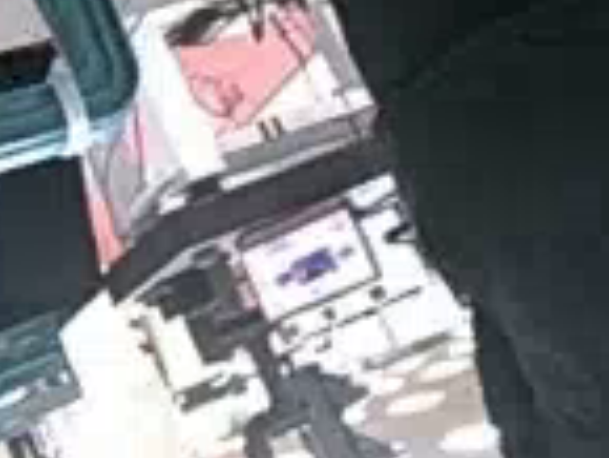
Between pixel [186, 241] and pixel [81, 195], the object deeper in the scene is pixel [81, 195].
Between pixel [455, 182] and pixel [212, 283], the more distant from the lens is pixel [212, 283].
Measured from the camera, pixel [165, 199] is 2.24 m away.
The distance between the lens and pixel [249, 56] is 2.75 m.
